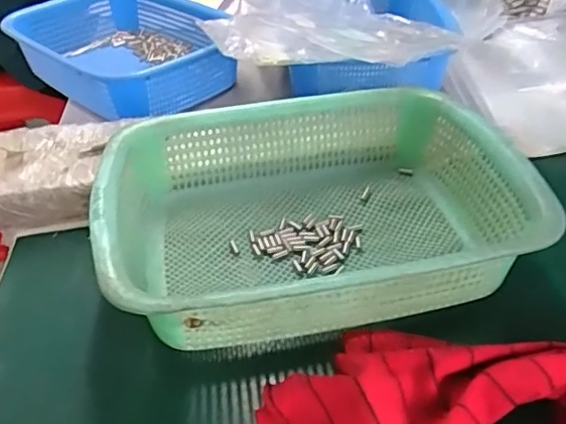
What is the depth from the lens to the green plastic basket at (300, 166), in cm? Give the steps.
Edges: (92, 264), (558, 198)
Real size parallel to the image plane: about 35.5 cm
Size in pixels = sqrt((558 - 92)^2 + (264 - 198)^2) = 471 px
Focal length: about 560 px
Depth = focal length * real size / size in pixels = 560 * 35.5 / 471 = 42.2 cm
